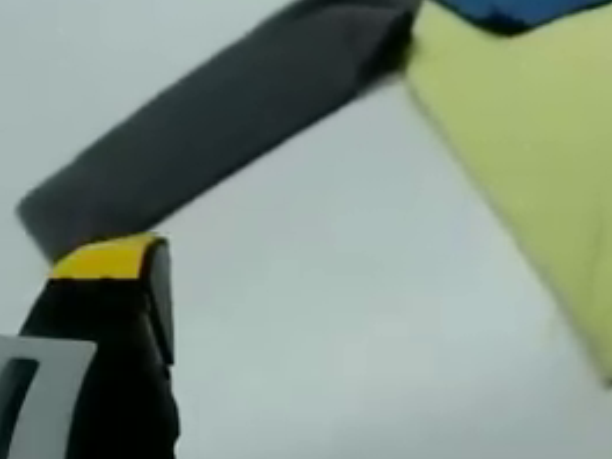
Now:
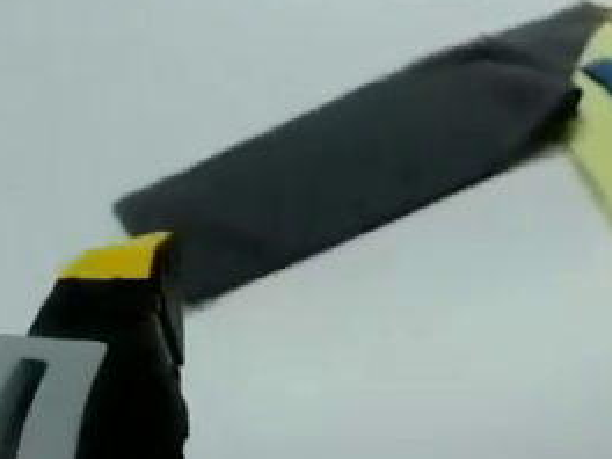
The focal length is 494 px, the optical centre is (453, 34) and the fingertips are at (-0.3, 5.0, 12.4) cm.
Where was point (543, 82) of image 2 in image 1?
[379, 15]
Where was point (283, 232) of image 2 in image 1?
[147, 197]
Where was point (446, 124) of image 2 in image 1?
[289, 71]
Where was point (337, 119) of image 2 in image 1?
[194, 86]
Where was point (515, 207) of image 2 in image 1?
[350, 143]
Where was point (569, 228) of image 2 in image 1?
[402, 158]
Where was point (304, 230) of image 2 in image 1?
[164, 195]
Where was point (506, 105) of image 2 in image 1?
[343, 43]
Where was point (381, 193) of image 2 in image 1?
[227, 149]
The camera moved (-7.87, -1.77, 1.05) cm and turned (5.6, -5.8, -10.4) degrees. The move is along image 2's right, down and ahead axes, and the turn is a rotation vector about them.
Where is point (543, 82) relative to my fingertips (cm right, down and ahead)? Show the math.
Same point in image 1: (379, 15)
Lens distortion: small
Corrected for the turn = (379, 15) rotated by (-5.6, 5.8, 10.4) degrees = (430, 55)
Shift in x = 430 - 543 = -113 px
Pixels from centre = 430 - 453 = -23 px
Depth = (focal length · move right - pixels from centre · move ahead) / shift = (494 · (-7.87) - (-23) · 1.05) / (-113) = (-3887.78 - (-24.15)) / (-113) = -3863.63 / (-113) = 34.2 cm
Right of the camera = (x - centre x) · depth / focal length = (543 - 453) · 34.2 / 494 = 6.2 cm
Down from the camera = (y - centre y) · depth / focal length = (82 - 34) · 34.2 / 494 = 3.3 cm
From the fingertips = (right, down, depth) - fingertips = (6.2, 3.3, 34.2) - (-0.3, 5.0, 12.4) = (6.5, -1.7, 21.8) cm
Between the fingers? no
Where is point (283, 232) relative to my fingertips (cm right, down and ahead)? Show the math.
Same point in image 1: (147, 197)
Lens distortion: too large to triangulate
Depth by eye ≈ 22.4 cm
Right of the camera ≈ -8.5 cm
Down from the camera ≈ 10.0 cm
From the fingertips = (right, down, depth) - fingertips = (-8.5, 10.0, 22.4) - (-0.3, 5.0, 12.4) = (-8.2, 5.0, 10.0) cm
Between the fingers? no
